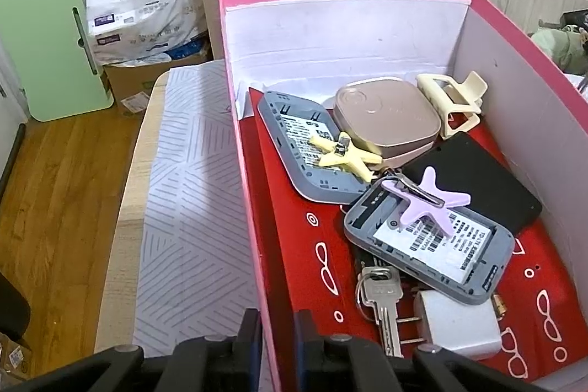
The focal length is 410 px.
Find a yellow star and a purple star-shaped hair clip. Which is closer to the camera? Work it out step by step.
Yellow star: pixel (343, 155), depth ≈ 26.8 cm
Purple star-shaped hair clip: pixel (426, 200), depth ≈ 24.0 cm
Comparison: 24.0 < 26.8
Closer to the camera: purple star-shaped hair clip
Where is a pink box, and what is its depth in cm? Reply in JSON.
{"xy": [306, 41], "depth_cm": 30.7}
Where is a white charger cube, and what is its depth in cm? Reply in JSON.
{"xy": [465, 329], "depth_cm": 20.4}
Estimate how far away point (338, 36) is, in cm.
30.6
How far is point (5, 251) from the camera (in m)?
1.19
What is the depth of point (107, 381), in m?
0.08
